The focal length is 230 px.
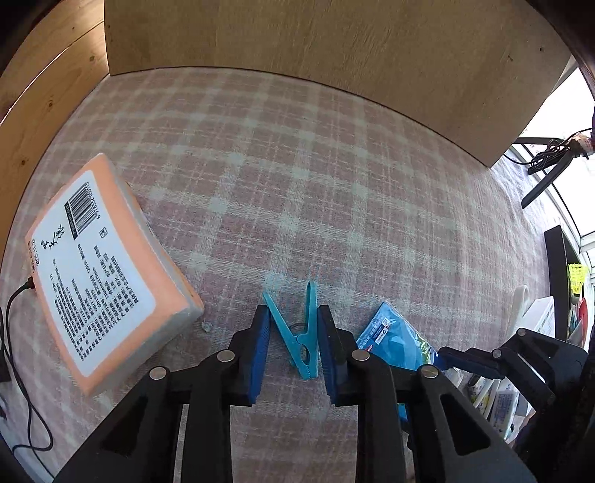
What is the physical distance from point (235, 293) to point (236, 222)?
0.04 metres

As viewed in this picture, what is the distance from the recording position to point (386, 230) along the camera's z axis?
160mm

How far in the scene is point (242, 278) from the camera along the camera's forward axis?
0.13m

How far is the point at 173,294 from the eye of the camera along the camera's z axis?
0.270 feet

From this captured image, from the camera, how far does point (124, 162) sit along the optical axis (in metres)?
0.14

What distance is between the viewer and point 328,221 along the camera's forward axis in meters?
0.15

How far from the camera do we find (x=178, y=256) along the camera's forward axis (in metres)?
0.13

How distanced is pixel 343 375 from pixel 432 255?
0.14 metres

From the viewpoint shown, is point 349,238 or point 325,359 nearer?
point 325,359

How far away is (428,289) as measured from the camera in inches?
6.08

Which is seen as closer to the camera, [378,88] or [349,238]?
[349,238]

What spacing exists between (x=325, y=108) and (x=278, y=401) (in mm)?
238

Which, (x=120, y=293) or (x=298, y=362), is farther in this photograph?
(x=298, y=362)

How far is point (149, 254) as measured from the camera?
8.2cm

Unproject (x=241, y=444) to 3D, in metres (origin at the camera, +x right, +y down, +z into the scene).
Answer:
(-0.033, 0.123, 0.104)

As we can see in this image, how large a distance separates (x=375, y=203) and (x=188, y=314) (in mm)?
146

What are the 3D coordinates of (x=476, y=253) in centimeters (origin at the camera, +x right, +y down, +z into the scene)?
(18.2, 0.1, 17.5)

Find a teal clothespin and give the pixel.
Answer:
(303, 334)
